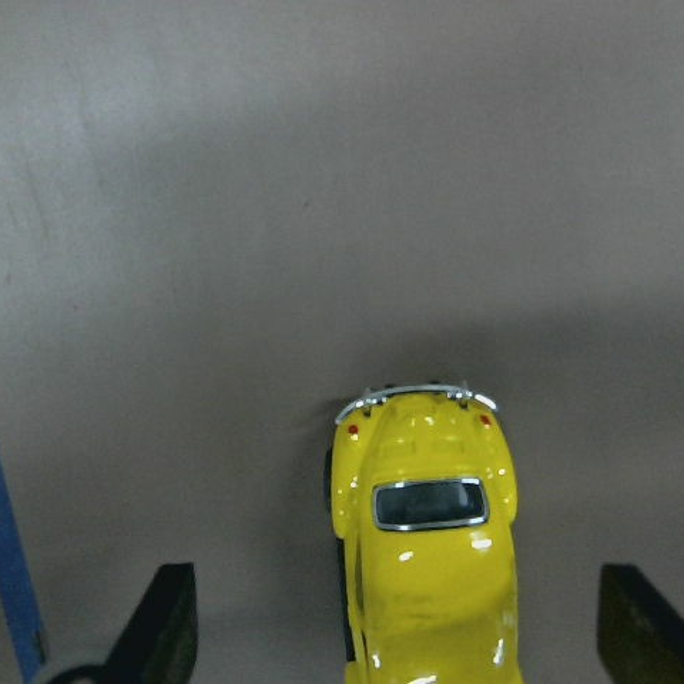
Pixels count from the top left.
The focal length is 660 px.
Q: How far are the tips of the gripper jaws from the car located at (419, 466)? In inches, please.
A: 1.2 in.
